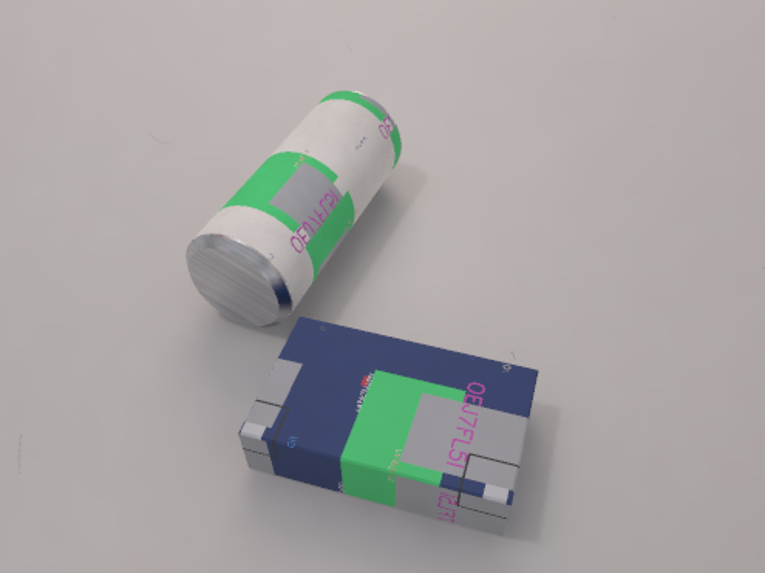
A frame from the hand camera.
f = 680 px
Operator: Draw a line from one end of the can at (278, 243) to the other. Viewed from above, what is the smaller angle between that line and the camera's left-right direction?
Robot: 67 degrees.
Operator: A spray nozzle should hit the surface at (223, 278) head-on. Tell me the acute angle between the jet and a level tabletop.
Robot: 0 degrees.
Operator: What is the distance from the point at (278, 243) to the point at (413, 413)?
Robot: 9.5 centimeters.
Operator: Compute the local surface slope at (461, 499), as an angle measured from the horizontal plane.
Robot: 89 degrees.
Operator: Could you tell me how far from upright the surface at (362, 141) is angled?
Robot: 47 degrees.
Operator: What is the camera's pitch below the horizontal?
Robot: 45 degrees.
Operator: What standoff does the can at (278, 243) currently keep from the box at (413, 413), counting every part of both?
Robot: 1.0 centimeters.
